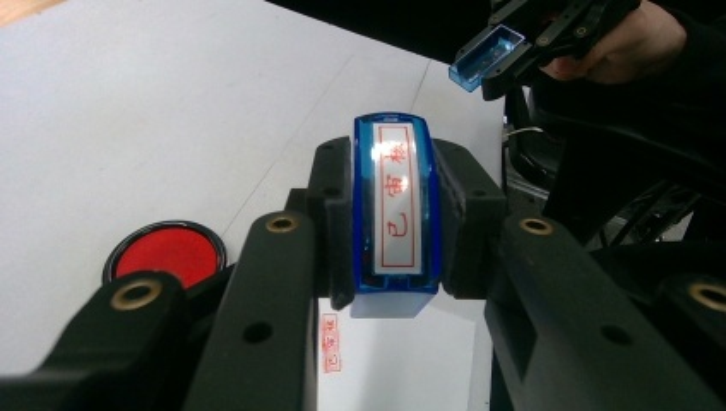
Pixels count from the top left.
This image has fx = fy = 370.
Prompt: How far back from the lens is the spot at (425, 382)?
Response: The spot at (425, 382) sits about 22.4 centimetres away.

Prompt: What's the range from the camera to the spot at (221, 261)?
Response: That's 23.3 centimetres.

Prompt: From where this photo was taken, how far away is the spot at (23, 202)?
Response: The spot at (23, 202) sits about 24.3 centimetres away.

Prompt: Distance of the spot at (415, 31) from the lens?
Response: Estimated at 58.4 centimetres.

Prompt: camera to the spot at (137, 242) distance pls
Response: I'd estimate 23.0 centimetres.

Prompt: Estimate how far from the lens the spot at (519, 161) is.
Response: Its depth is about 80.6 centimetres.

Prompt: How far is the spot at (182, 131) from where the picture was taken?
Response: Roughly 31.5 centimetres from the viewpoint.

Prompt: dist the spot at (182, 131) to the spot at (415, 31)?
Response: I get 41.6 centimetres.

